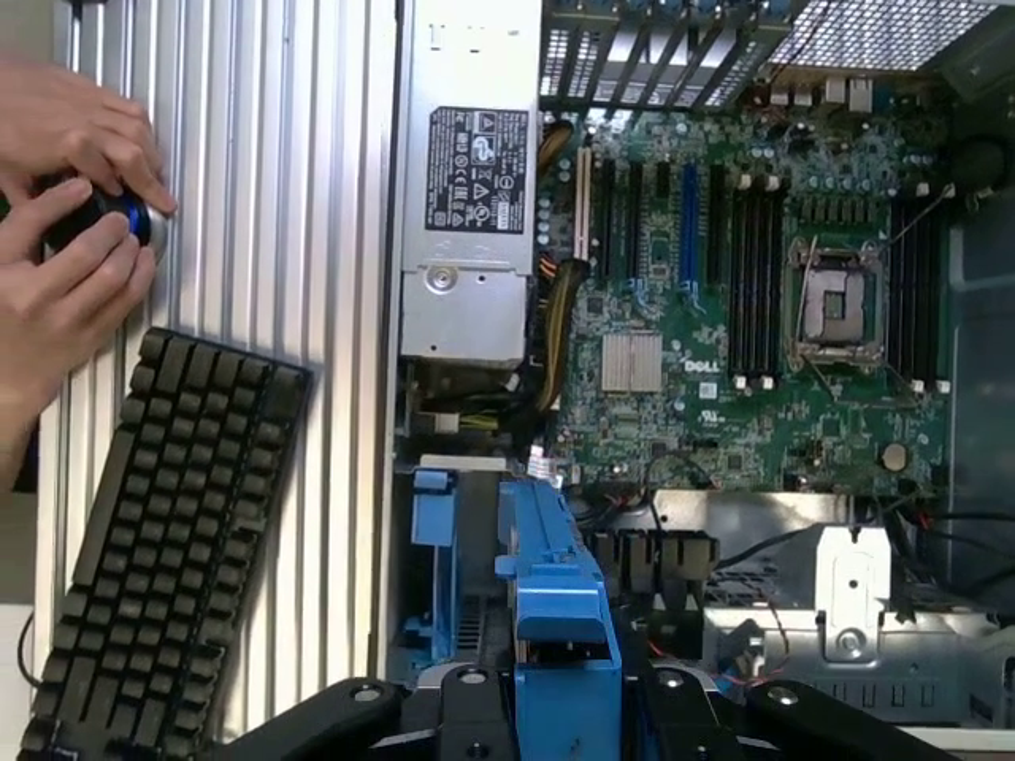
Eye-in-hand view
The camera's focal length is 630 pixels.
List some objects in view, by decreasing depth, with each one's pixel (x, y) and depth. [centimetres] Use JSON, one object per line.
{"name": "black RAM slot", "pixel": [758, 233], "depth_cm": 47.3}
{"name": "black RAM slot", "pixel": [750, 227], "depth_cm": 47.2}
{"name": "black RAM slot", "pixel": [768, 252], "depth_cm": 47.2}
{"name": "black RAM slot", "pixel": [738, 268], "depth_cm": 47.2}
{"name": "black RAM slot", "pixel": [777, 200], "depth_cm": 47.1}
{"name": "green motherboard", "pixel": [685, 368], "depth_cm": 47.0}
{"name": "black RAM slot", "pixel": [717, 221], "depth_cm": 46.9}
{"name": "black RAM slot", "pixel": [608, 176], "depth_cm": 46.7}
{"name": "black RAM slot", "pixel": [633, 206], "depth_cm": 46.4}
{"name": "black keyboard", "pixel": [192, 481], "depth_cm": 44.4}
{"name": "silver metal bracket", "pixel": [854, 566], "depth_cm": 39.1}

